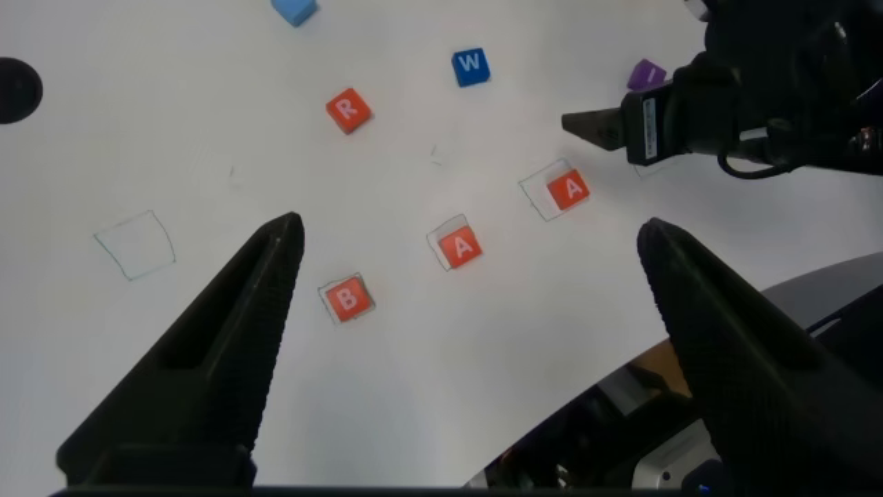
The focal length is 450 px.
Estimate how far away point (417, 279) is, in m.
0.413
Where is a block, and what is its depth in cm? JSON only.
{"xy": [471, 61], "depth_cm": 43.0}
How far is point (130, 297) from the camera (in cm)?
37.2
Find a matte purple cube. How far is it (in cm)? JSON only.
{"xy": [651, 69], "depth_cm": 46.3}
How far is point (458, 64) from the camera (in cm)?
42.9
